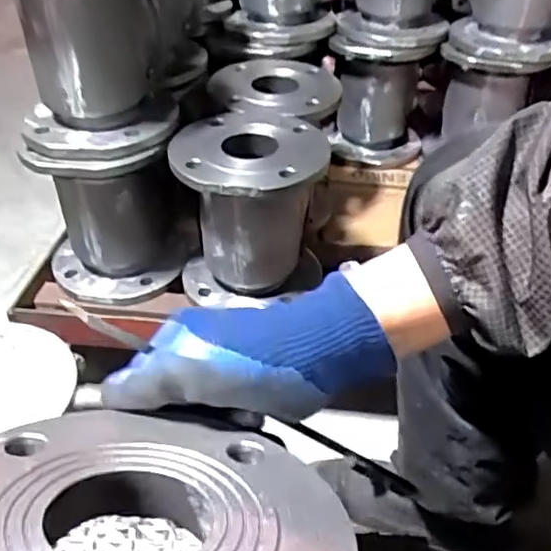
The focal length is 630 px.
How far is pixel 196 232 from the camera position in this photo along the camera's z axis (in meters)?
0.944

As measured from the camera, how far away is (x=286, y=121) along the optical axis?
2.539ft

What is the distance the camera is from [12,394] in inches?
21.07

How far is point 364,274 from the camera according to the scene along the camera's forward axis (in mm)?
328

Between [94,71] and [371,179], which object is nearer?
[94,71]

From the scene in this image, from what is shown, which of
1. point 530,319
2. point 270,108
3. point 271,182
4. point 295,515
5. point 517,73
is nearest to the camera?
point 295,515

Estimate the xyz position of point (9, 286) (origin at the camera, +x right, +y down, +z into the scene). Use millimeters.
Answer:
(-422, 18, 1006)

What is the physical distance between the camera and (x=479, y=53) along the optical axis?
94.0 centimetres

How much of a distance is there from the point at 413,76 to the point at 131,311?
620 millimetres

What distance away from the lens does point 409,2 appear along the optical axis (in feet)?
3.125

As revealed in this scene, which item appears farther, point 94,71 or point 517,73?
point 517,73

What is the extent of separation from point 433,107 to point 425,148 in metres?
0.164

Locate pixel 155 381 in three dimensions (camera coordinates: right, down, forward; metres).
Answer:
(-0.059, 0.052, 0.310)

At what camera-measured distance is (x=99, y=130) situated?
0.691m

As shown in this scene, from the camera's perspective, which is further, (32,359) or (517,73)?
(517,73)

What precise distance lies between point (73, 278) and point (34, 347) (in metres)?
0.237

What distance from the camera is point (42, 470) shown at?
269 mm

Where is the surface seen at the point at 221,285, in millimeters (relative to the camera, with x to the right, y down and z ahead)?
(-68, 13, 798)

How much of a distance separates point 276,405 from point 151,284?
0.519 metres

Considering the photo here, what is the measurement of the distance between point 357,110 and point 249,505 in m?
0.898

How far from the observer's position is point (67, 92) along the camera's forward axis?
2.206 ft

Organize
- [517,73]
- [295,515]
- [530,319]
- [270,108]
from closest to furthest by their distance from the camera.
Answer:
1. [295,515]
2. [530,319]
3. [270,108]
4. [517,73]

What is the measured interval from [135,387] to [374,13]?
0.862m
